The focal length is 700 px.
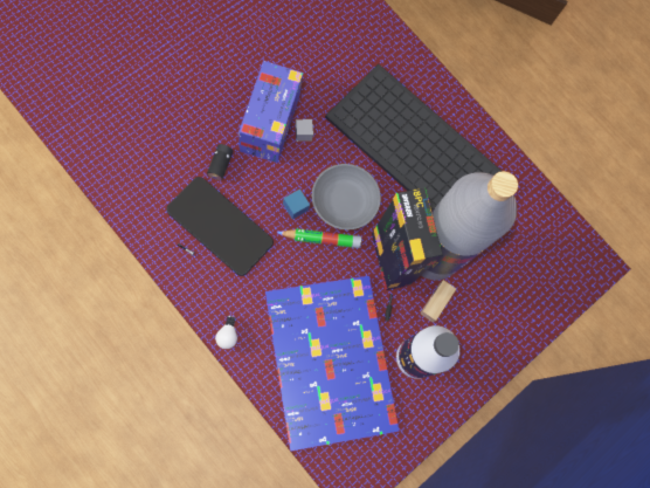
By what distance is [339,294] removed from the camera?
1045 millimetres

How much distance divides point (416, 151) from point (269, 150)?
0.236 m

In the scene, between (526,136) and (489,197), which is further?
(526,136)

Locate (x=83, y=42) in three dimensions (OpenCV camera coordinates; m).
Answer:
(-0.387, -0.322, 1.120)

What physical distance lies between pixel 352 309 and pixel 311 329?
69 millimetres

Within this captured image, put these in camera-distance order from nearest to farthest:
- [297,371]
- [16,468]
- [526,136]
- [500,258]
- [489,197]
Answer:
[489,197], [297,371], [500,258], [16,468], [526,136]

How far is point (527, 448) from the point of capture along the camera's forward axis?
4.349 feet

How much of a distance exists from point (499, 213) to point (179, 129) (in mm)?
535

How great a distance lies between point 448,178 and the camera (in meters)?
1.105

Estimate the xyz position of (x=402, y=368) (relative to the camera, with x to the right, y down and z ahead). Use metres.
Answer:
(0.114, 0.182, 1.018)

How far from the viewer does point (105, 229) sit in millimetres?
1770

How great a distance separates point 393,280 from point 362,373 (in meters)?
0.145

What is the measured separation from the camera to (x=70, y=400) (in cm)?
165.3

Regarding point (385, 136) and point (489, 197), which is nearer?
point (489, 197)

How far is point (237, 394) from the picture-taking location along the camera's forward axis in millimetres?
1697

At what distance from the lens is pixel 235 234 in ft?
3.460

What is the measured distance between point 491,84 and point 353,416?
1289mm

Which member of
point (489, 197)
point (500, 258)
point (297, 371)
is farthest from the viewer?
point (500, 258)

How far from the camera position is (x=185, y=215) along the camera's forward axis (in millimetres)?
1054

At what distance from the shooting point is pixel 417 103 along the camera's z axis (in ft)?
3.720

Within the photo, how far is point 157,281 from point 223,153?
0.218 metres

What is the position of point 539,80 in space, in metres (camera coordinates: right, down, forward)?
(0.615, -0.469, 2.013)
